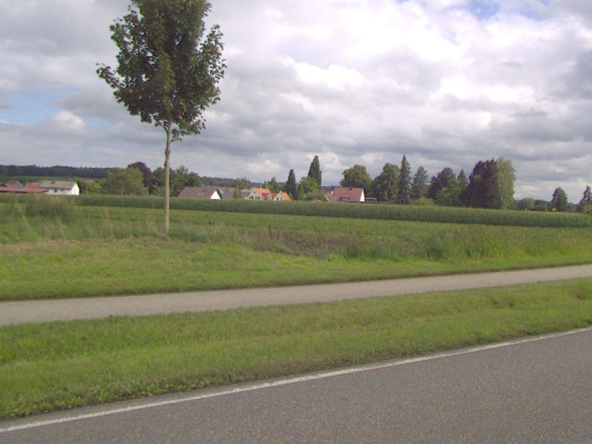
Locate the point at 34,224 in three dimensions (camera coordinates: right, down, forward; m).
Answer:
(-7.09, 0.07, 15.24)

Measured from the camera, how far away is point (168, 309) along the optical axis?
8756mm

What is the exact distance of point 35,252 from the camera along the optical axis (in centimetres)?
1278

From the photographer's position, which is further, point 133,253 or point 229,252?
point 229,252

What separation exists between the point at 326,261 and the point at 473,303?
227 inches

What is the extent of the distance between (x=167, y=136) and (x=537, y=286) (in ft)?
33.7

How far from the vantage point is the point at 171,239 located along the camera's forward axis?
14961mm

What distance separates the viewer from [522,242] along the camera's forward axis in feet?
75.5

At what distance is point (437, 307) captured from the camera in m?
9.82

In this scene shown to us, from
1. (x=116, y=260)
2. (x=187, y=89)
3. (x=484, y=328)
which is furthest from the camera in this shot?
(x=187, y=89)

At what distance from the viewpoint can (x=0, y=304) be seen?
9176 mm

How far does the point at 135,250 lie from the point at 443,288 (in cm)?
732

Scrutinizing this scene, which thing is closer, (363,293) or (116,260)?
(363,293)

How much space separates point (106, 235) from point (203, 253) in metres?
2.78

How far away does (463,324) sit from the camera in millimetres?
7591

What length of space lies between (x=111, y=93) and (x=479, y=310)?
11381 millimetres

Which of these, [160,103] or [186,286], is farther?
[160,103]

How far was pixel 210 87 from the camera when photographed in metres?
16.4

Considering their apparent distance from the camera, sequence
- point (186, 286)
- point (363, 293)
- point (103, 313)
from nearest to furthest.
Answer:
point (103, 313), point (363, 293), point (186, 286)

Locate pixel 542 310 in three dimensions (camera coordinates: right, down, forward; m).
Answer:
(4.01, 1.38, 9.03)

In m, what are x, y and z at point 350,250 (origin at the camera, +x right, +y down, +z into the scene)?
(1.80, 0.89, 18.22)

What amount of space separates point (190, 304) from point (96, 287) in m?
2.44

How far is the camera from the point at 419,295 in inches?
422
